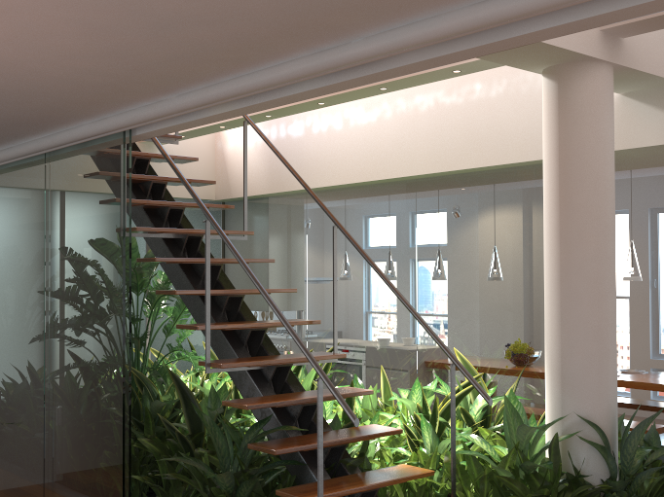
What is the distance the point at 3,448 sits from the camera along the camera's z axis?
522 cm

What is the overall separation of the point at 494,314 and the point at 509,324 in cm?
13

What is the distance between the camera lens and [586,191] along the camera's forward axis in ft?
13.1

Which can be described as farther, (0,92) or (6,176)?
(6,176)

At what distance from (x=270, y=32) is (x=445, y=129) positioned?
3.12 metres

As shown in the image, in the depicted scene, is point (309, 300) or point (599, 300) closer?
point (599, 300)

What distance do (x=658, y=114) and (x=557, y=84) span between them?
2.72 ft

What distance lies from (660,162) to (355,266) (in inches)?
90.0

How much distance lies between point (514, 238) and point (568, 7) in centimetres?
316

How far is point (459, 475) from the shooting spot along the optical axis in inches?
163

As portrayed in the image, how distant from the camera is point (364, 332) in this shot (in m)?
6.43

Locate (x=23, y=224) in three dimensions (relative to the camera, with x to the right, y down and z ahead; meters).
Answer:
(-1.81, -0.14, 5.04)

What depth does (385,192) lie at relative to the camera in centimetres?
629

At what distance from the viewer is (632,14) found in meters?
2.29

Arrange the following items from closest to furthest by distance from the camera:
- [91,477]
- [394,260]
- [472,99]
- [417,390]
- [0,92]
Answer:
[0,92], [91,477], [417,390], [472,99], [394,260]

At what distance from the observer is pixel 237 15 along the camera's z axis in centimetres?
252

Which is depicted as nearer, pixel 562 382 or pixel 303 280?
pixel 562 382

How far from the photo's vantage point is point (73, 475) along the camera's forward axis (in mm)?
4484

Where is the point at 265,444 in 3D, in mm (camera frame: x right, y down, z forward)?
(-289, 852, 3729)

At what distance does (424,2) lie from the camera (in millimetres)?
2420

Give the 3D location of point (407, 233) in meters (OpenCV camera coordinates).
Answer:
(0.53, -0.10, 6.12)

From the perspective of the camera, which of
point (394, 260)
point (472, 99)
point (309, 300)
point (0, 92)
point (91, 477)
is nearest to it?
point (0, 92)

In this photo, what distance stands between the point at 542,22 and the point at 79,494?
3349 millimetres
